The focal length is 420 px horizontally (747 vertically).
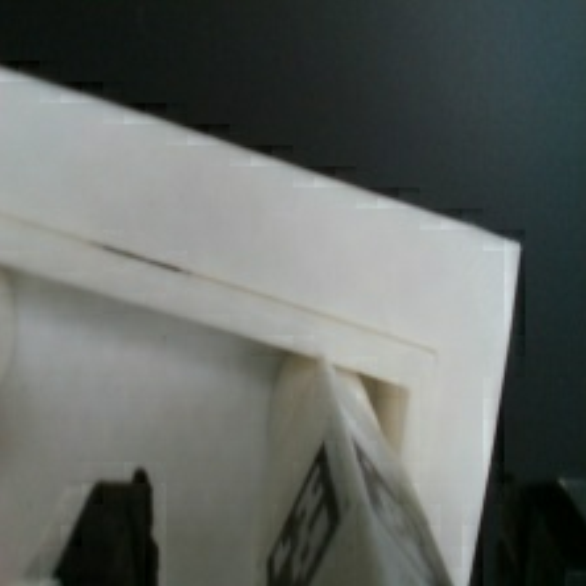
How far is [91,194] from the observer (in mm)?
104

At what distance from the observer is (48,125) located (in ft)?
0.335

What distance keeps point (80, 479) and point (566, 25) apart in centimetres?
18.1

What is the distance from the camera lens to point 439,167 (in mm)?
139

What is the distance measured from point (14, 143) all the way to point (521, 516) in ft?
0.397

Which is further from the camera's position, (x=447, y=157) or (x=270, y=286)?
(x=447, y=157)

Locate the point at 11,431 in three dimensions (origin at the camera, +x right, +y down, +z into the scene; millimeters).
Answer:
(-90, 25, 135)

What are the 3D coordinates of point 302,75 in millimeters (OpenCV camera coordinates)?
(3, -39, 132)

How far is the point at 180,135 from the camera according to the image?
0.104 meters

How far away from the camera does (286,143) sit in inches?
5.29

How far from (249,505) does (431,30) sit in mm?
107

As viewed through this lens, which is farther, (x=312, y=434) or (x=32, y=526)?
(x=32, y=526)

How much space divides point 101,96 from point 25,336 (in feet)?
0.160

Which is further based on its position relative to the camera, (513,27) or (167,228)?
(513,27)

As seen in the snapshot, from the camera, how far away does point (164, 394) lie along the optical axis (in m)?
0.137

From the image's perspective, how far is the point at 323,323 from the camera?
0.112 metres

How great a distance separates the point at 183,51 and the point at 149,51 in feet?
0.034

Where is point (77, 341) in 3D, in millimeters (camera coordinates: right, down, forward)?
(-68, 9, 134)

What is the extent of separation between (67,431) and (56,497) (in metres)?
0.013

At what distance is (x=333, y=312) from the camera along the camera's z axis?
11.1cm

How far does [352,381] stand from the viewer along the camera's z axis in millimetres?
115
